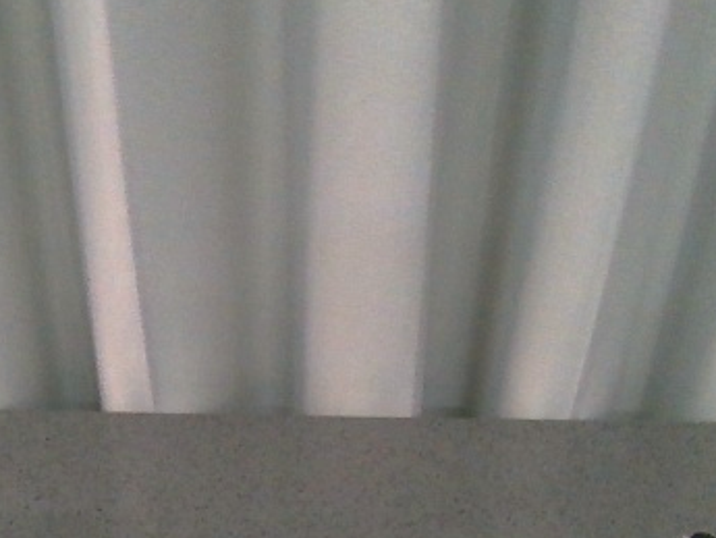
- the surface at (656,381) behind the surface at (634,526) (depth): 0.173 m
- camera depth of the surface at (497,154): 0.633 m
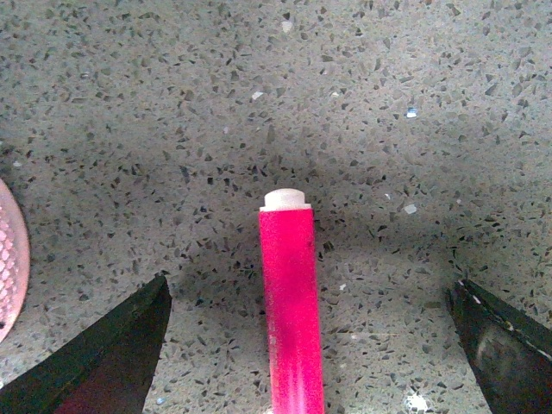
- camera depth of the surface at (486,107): 0.106 m
